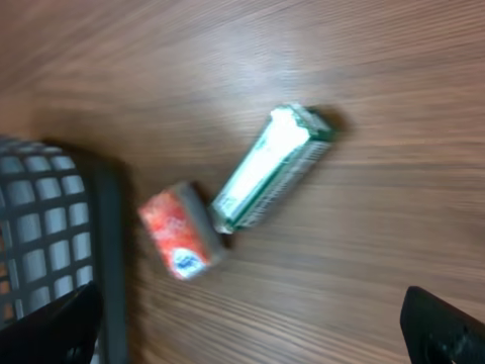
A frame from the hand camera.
Q: How much does the narrow green box at (293, 142) measure along its longest side?
A: ~10.5 centimeters
Q: What's the camera's distance to the narrow green box at (293, 142)?
A: ~19.6 centimeters
Q: how wide the narrow green box at (293, 142) is?
A: ~3.9 centimeters
